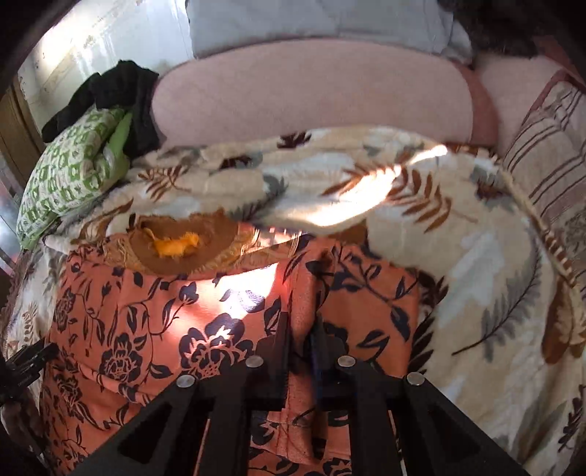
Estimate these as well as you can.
Less than 26 cm between the lens and the surface at (419, 369)? True or false? -> True.
Tell me how far into the scene the surface at (377, 259) sits, measured from the camera. Use centimetres. -> 18.9 cm.
What's the length of the vector from the surface at (190, 278) to the surface at (377, 259)? Use centimetres. -> 17.0 cm.
Can you tell how far the surface at (292, 160) is from the camera? Use centimetres. -> 27.8 cm.
what depth is the surface at (361, 286) at
Use centimetres. -> 17.2 cm.
What depth does the camera see the surface at (473, 220) at? Use centimetres. -> 19.6 cm.
What's the depth of the surface at (190, 278) in this frame? Use centimetres. -> 19.4 cm.
